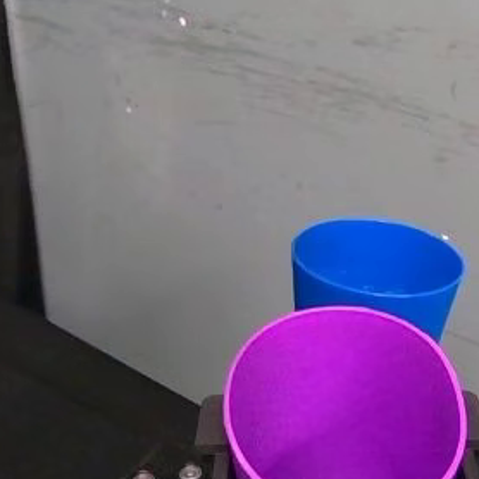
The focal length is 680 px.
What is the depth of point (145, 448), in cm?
39.1
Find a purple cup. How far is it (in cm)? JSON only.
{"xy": [343, 407], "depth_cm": 16.8}
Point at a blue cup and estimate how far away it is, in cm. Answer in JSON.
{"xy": [397, 269], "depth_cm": 27.9}
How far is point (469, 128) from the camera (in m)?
0.56
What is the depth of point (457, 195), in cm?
57.8
